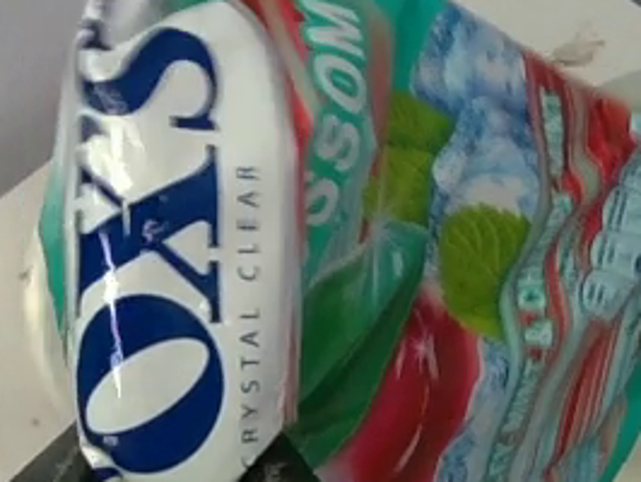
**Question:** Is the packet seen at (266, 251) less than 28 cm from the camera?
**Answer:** Yep.

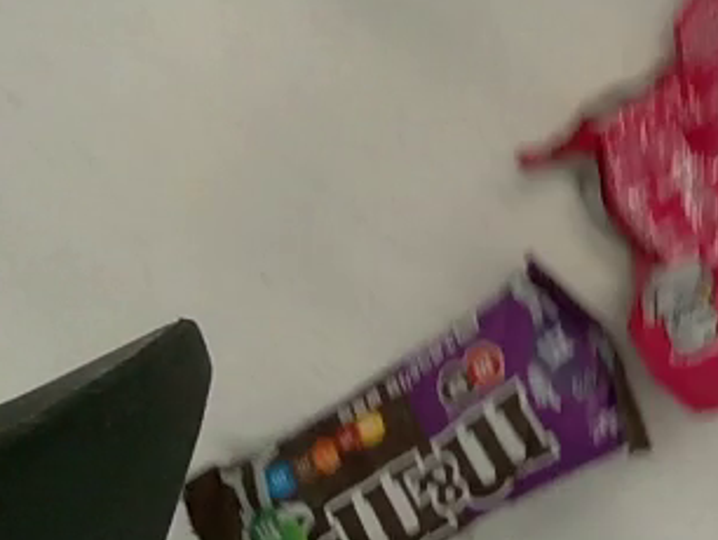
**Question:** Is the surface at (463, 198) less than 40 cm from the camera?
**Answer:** Yep.

